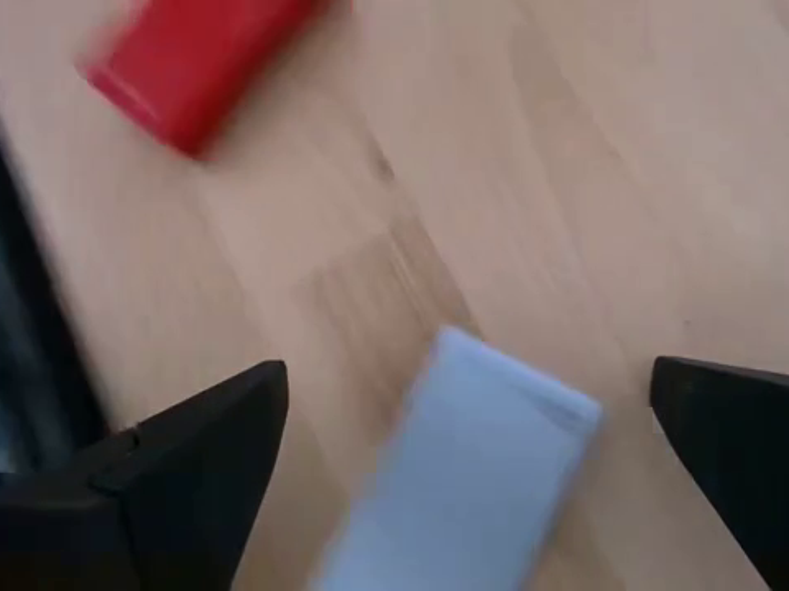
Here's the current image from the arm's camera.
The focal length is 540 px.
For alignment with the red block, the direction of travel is left.
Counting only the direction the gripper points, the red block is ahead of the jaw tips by 4 cm.
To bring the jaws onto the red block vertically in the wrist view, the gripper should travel 6 cm up.
